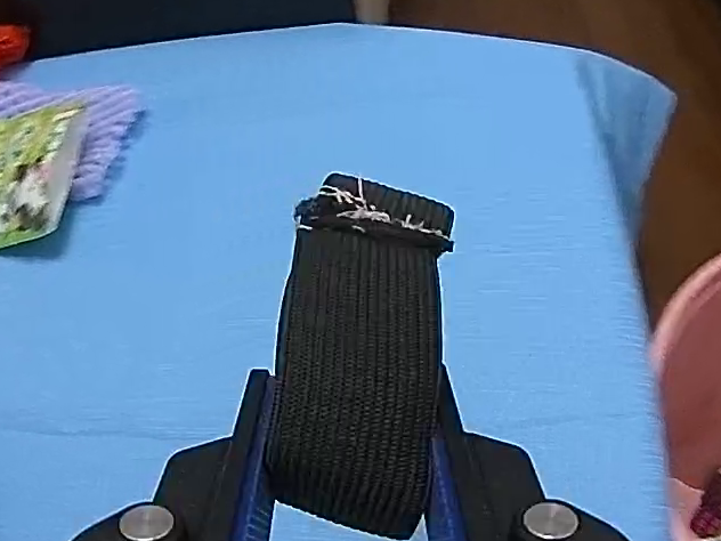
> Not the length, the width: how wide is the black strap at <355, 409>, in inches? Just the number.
1
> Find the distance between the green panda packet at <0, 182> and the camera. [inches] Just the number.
15
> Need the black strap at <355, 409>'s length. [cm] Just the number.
6
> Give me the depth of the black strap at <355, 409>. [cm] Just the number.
10
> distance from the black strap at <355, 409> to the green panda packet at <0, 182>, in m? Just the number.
0.35
